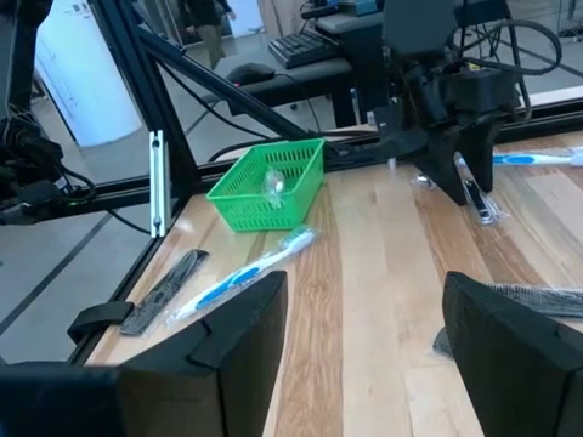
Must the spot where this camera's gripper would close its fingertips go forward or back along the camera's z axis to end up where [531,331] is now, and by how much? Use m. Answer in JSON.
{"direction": "back", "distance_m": 0.041}

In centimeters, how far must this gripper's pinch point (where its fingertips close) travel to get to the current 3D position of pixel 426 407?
18.5

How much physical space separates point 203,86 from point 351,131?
24.6 centimetres

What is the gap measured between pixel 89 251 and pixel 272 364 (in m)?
2.535

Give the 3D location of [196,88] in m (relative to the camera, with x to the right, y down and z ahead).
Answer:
(-0.129, -0.179, 0.555)

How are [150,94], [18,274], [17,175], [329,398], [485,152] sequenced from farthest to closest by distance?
1. [18,274]
2. [17,175]
3. [150,94]
4. [485,152]
5. [329,398]

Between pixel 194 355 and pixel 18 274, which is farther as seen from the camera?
pixel 18 274

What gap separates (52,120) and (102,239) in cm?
285.6

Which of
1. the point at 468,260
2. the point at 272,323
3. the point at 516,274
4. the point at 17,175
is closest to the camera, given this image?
the point at 272,323

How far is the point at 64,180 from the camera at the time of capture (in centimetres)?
67.7

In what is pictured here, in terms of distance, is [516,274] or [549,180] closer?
[516,274]

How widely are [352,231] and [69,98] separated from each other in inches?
161.80

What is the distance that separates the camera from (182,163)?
599 mm

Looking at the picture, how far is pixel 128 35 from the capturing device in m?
0.508

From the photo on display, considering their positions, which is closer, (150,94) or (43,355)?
(150,94)

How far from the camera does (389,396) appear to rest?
25.9 centimetres

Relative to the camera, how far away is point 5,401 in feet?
0.123

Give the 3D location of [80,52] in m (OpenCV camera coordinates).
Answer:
(-1.834, -1.453, 3.629)

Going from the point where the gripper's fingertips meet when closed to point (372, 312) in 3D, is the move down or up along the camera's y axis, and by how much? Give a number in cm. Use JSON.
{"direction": "down", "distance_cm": 6.0}

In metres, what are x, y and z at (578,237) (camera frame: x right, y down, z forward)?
(0.264, 0.017, 0.337)

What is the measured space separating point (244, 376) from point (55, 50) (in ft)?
14.132

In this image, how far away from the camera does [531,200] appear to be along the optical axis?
40.0 cm

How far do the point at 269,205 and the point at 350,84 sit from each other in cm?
58.9

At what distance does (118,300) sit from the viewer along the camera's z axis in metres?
0.434

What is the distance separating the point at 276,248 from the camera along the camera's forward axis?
435mm

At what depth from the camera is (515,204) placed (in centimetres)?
40.1

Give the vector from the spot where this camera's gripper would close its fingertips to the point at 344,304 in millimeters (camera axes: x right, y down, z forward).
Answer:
(26, 56, 236)
